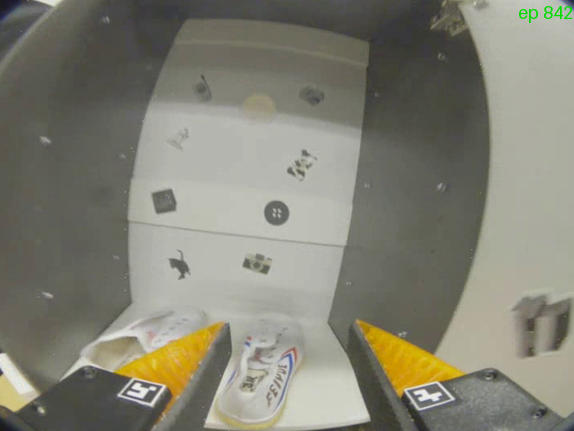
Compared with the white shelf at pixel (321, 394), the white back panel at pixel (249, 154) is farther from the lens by 15.8 cm.
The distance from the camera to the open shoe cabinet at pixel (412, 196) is 23.6 cm.
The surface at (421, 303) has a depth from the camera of 18.9 cm.
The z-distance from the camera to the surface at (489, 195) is 13.5 cm.
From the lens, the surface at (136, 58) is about 24.4 cm away.
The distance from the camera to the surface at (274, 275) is 38.8 cm.
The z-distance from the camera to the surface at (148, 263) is 36.1 cm.
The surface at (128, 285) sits 35.4 cm from the camera.
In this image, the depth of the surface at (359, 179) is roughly 37.6 cm.
